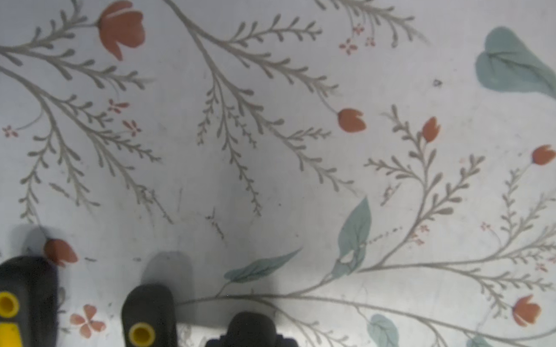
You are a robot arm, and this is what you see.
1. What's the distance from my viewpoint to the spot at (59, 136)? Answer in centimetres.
The depth is 9 centimetres.
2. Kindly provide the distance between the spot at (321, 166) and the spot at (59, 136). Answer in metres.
Best guess: 0.09 metres.
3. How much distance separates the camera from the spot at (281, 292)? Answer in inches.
Around 4 inches.
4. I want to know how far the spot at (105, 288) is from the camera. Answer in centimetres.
About 9 centimetres from the camera.
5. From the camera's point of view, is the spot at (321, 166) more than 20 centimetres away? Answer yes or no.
No.
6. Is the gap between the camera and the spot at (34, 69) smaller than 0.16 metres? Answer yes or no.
Yes.
